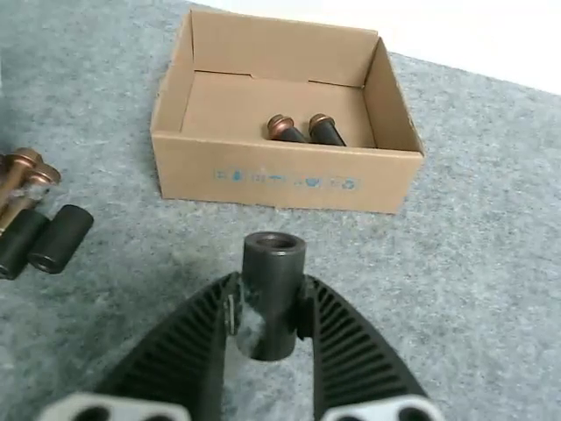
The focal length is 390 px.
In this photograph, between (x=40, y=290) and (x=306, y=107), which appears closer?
(x=40, y=290)

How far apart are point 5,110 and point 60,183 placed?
8.7cm

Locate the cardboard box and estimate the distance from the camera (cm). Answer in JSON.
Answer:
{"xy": [280, 179], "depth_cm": 23.0}

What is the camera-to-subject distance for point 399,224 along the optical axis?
253 millimetres

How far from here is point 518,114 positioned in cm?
36.2

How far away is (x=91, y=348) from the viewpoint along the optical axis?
0.586ft

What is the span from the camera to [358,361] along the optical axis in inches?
3.51

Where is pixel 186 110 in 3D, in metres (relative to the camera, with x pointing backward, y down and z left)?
(-0.299, -0.076, 0.079)

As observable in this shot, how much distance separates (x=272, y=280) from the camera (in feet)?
0.388

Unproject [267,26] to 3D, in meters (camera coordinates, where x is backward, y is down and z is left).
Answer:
(-0.307, -0.142, 0.018)

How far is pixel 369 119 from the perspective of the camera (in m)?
0.321

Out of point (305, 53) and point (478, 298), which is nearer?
point (478, 298)

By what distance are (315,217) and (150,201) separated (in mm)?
101

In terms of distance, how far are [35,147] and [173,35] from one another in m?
0.178

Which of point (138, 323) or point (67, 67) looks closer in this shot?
point (138, 323)

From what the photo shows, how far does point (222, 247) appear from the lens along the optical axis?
223 mm

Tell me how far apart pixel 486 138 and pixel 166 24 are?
0.311 metres

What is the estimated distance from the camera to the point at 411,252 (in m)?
0.240
